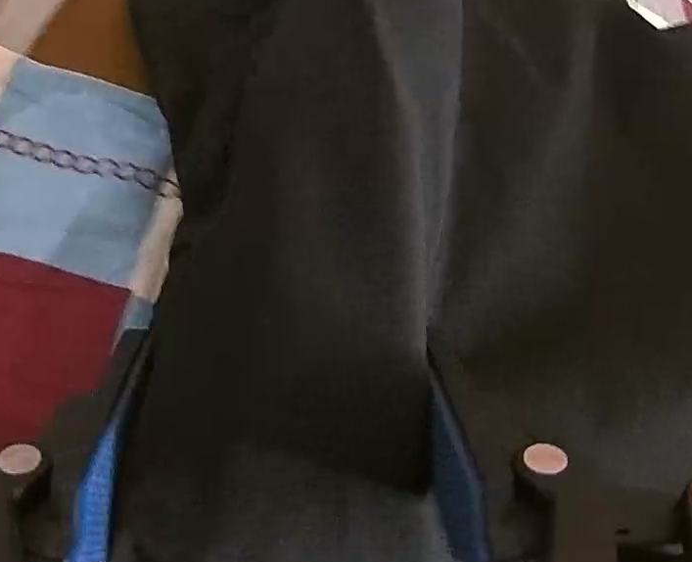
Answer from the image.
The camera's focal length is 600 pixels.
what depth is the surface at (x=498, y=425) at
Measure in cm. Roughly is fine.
The surface at (x=498, y=425) sits about 9 centimeters away.
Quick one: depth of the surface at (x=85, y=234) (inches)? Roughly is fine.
It's about 7 inches away.
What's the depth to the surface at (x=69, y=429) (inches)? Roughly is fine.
Roughly 3 inches.
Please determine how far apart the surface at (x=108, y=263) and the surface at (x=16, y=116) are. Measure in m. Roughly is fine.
Best guess: 0.06 meters.
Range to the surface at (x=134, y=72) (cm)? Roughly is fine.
I'd estimate 22 centimeters.
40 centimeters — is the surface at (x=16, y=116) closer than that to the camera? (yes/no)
yes
